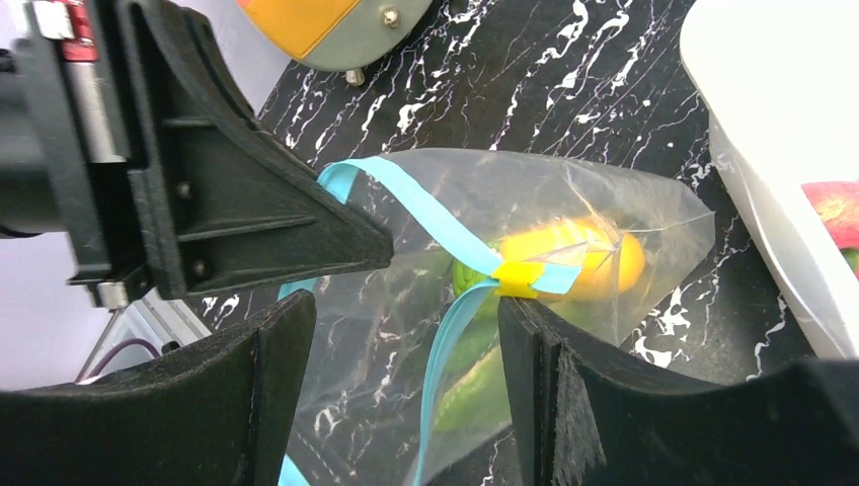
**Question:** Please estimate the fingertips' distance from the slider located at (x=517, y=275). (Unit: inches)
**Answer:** About 1.5 in.

